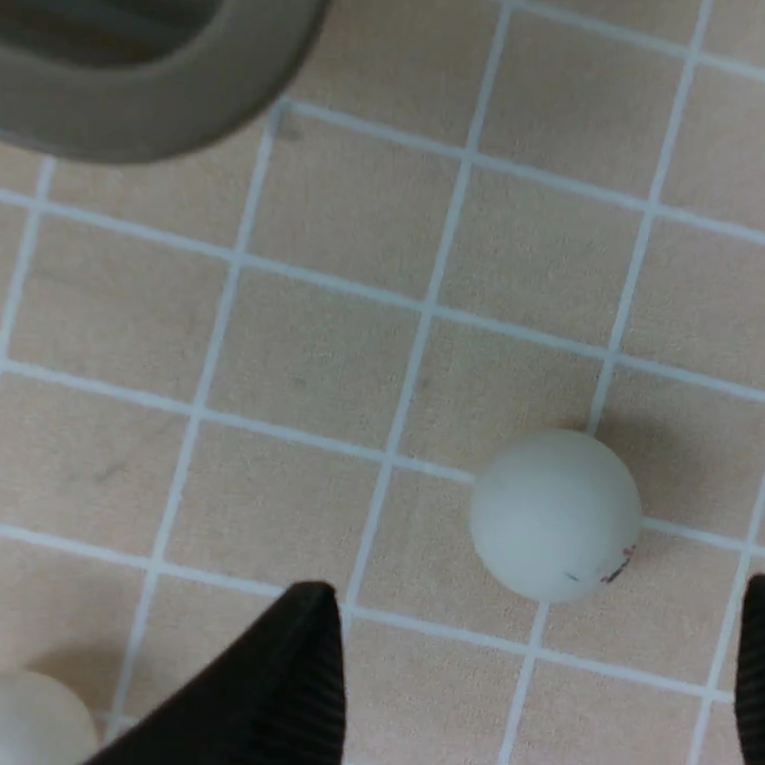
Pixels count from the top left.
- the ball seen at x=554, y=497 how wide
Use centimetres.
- About 3.8 cm
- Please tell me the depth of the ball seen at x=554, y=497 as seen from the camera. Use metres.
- About 0.206 m
